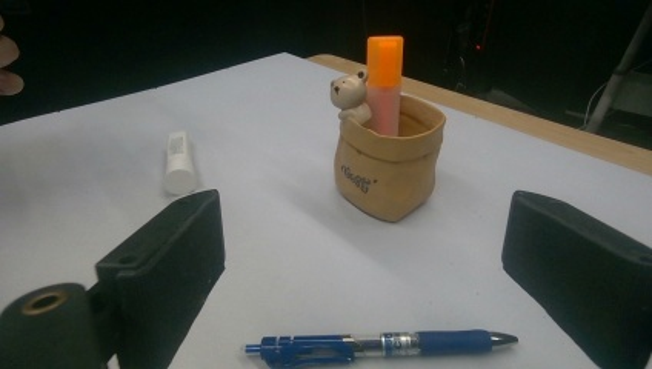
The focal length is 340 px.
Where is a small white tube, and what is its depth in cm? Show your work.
Position in the image: (180, 180)
Edge pixels: (166, 162), (191, 162)
Size in the image = 191 - 166 = 25 px
Real size ≈ 2.1 cm
Distance = focal length × real size / size in the image = 340 × 2.1 / 25 = 28.6 cm
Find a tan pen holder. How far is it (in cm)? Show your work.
Position in the image: (386, 165)
Edge pixels: (337, 149), (435, 164)
Size in the image = √((435 - 337)² + (164 - 149)²) = 99 px
Real size ≈ 7.4 cm
Distance = focal length × real size / size in the image = 340 × 7.4 / 99 = 25.4 cm
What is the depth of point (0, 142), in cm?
38.5
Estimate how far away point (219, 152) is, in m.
0.358
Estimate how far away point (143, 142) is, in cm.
38.1
